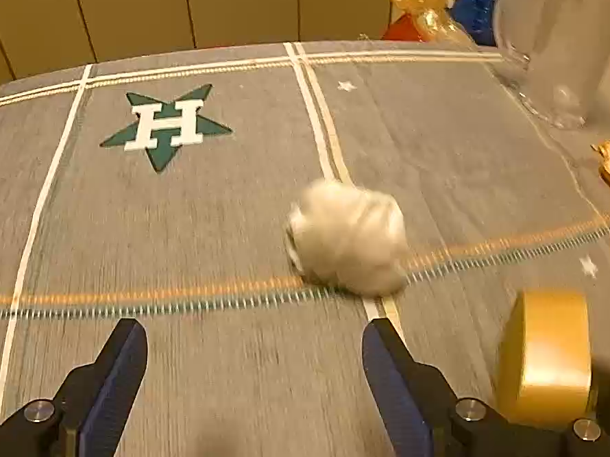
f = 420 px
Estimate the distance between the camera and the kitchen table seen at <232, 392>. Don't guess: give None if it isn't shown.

19.2 centimetres

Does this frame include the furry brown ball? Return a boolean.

false

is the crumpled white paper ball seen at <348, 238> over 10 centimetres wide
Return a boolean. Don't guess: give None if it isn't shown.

false

